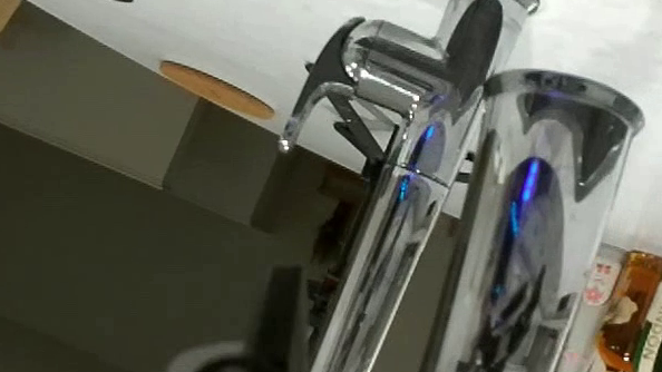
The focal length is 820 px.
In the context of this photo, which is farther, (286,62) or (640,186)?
(286,62)

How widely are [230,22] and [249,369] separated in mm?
743

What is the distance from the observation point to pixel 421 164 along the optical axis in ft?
1.407

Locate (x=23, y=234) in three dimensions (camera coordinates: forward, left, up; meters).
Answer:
(7.117, 2.612, -0.417)

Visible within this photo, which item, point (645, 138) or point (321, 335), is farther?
point (645, 138)

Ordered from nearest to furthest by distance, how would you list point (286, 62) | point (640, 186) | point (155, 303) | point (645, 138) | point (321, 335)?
1. point (321, 335)
2. point (645, 138)
3. point (640, 186)
4. point (286, 62)
5. point (155, 303)

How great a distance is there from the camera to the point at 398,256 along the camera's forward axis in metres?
0.424

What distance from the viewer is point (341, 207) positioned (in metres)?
6.603

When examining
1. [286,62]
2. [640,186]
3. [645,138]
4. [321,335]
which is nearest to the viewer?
[321,335]

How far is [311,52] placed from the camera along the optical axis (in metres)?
0.812

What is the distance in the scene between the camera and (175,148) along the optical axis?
4.943m

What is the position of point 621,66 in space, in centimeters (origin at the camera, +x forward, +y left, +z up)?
(49.5, -17.8, 7.3)

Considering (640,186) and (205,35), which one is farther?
(205,35)

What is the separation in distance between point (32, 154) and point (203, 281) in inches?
72.96

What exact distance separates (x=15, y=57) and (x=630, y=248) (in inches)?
184.00

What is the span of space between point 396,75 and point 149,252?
6697 millimetres

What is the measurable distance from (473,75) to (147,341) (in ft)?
22.242

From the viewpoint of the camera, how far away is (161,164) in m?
4.964

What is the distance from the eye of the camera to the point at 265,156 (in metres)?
6.080

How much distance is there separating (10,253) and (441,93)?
727.6 cm

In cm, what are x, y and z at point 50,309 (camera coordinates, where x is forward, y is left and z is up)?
(703.4, 236.5, -104.6)

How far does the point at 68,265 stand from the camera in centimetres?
703.5

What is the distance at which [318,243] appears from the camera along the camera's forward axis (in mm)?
6741
